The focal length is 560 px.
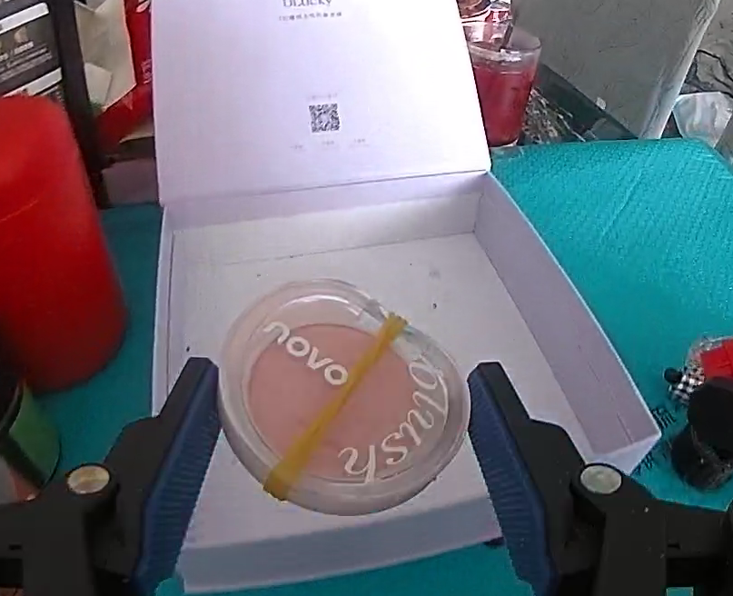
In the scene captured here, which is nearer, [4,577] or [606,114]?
[4,577]

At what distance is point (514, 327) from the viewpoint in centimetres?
34.5

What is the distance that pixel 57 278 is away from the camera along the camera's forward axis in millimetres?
255

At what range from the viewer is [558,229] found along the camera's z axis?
0.42 metres

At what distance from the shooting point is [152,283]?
1.195 feet

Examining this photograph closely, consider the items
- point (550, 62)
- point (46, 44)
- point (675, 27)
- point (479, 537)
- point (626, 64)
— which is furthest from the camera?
point (550, 62)

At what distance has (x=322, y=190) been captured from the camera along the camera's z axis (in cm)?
35.3

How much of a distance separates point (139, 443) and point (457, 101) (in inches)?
13.28

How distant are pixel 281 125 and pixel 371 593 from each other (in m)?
0.28

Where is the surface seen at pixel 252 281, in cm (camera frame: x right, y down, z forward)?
(-7.5, -1.1, 36.6)

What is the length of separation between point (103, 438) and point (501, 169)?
372 millimetres

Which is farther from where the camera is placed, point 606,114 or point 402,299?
point 606,114

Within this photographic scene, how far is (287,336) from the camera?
0.12 metres

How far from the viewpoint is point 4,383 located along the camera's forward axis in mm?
222

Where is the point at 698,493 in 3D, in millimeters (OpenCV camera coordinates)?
(187, 116, 261)

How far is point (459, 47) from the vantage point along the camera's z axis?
367mm

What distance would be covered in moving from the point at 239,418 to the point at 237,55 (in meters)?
0.30
